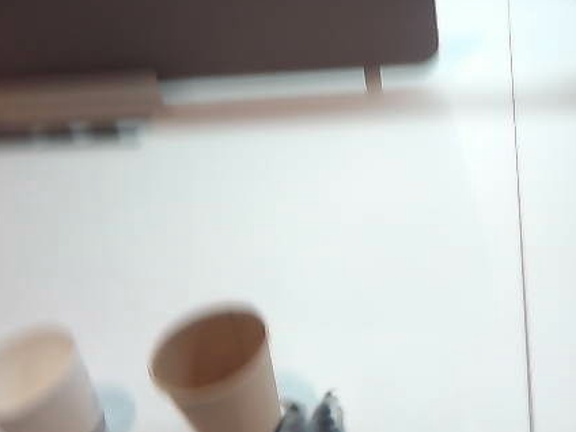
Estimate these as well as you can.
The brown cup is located 0.370 m from the end effector's fingertips.
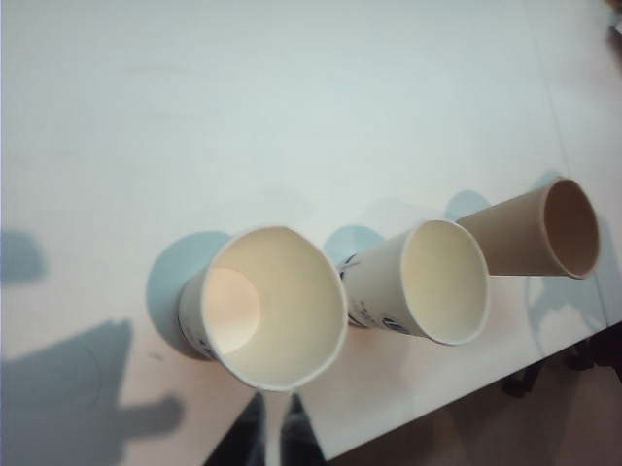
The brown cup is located 0.265 m from the end effector's fingertips.
